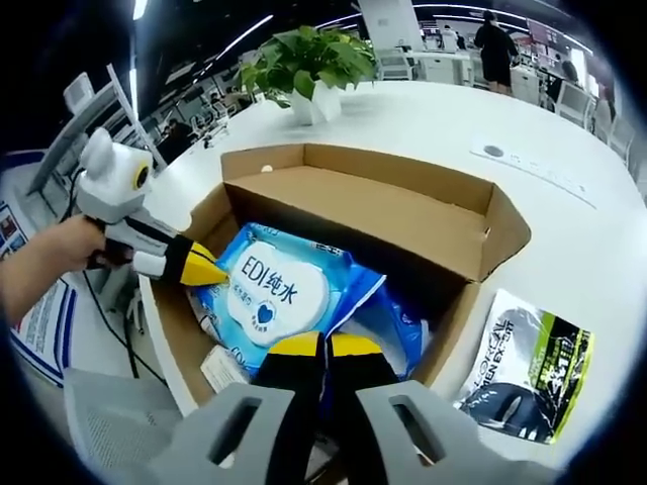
Would you say the potted plant at pixel column 303, row 66 or the surface at column 461, row 337 is farther from the camera? Answer: The potted plant at pixel column 303, row 66
Calculate the distance from the potted plant at pixel column 303, row 66 to the wipes pack at pixel column 278, row 294. In m, please. Answer: About 0.501 m
The wipes pack at pixel column 278, row 294 is how far from the camera? In m, please. Answer: About 0.153 m
How far does the surface at column 310, row 192 sit from the box at pixel column 456, row 227? In m, please. Answer: About 0.138 m
